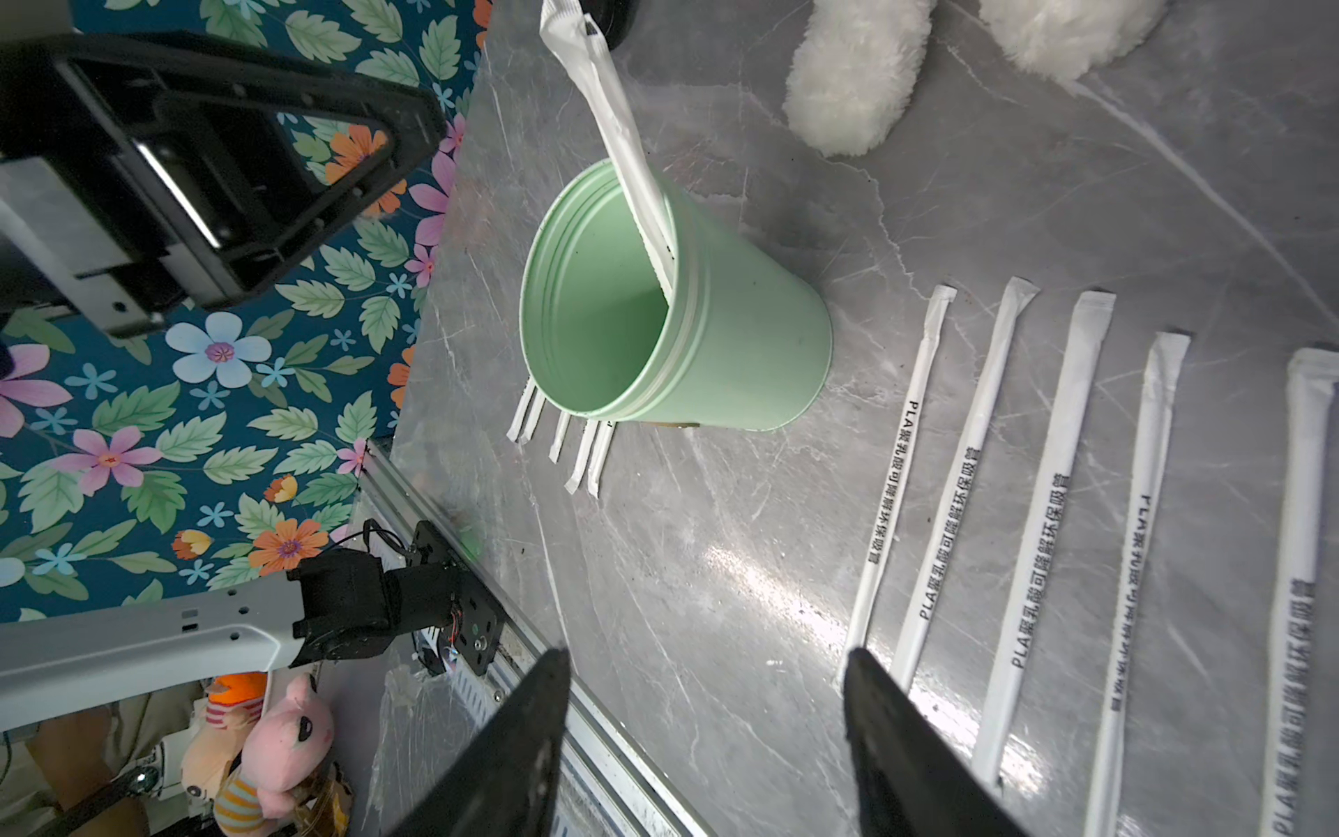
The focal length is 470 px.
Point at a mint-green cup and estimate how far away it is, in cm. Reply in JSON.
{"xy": [722, 358], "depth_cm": 21.0}
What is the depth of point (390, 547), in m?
0.62
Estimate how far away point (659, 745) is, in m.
0.35
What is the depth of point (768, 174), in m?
0.34
